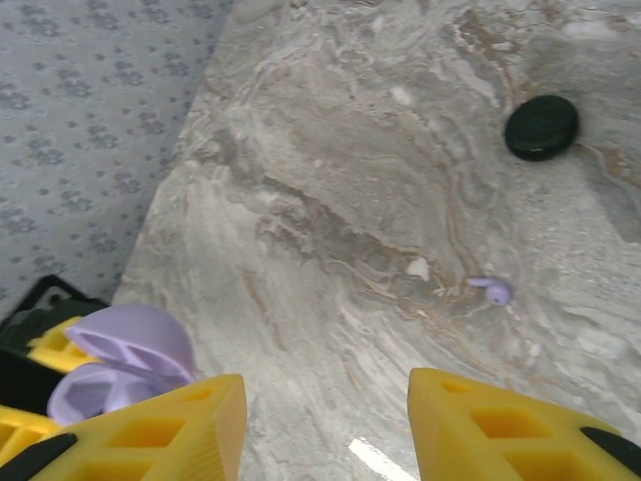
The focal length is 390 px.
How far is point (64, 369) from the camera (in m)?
0.147
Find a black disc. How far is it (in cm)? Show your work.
Position in the image: (541, 126)
Endpoints: (541, 95), (541, 160)
Size in the image = 160 - 95 = 65 px
Physical size: about 4.8 cm
Depth = focal length * physical size / size in the image = 390 * 4.8 / 65 = 28.8 cm
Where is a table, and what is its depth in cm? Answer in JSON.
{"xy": [351, 200], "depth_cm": 39.6}
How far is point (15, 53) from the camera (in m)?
0.550
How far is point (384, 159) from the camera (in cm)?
38.3
